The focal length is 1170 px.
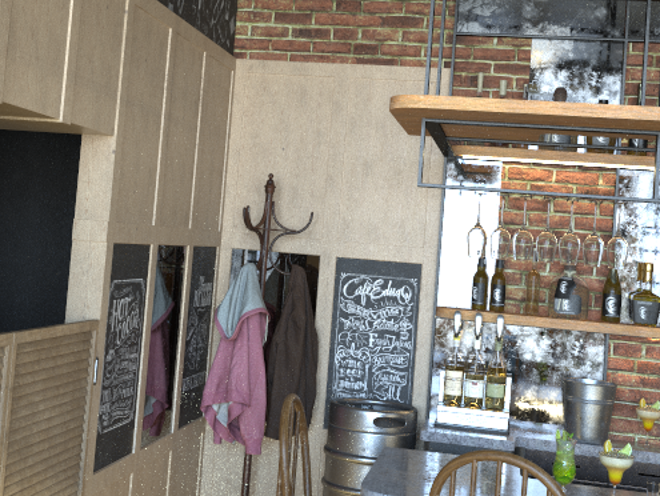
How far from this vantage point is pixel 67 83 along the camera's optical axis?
3362 mm

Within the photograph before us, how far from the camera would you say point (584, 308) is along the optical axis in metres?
5.05

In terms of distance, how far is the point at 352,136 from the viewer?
5330 millimetres

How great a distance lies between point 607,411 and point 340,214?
4.60 ft

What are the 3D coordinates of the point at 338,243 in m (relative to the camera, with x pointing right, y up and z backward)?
(0.03, 0.02, -5.33)

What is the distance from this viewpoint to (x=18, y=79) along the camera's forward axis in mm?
3036

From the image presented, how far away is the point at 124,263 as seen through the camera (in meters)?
4.06

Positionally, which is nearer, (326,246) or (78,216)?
(78,216)

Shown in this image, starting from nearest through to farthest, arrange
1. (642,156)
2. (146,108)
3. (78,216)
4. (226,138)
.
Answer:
1. (78,216)
2. (146,108)
3. (642,156)
4. (226,138)

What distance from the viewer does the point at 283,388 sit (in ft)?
16.7

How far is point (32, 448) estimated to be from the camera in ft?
11.1

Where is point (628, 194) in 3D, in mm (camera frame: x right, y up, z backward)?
(1273, 237, -5156)

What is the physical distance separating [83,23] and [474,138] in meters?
1.58

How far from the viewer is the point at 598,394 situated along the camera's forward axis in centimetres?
494

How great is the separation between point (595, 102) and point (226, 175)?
5.47 feet

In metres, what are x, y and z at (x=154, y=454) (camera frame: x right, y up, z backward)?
(-0.69, -0.80, -4.61)

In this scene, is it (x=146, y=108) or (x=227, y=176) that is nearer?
(x=146, y=108)

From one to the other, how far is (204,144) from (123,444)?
139cm

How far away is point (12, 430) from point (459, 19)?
9.63 ft

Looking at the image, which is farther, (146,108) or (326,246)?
(326,246)

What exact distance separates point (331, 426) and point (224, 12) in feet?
6.13

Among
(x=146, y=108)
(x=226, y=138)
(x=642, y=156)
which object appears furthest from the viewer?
(x=226, y=138)

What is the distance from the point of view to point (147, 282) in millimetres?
4348
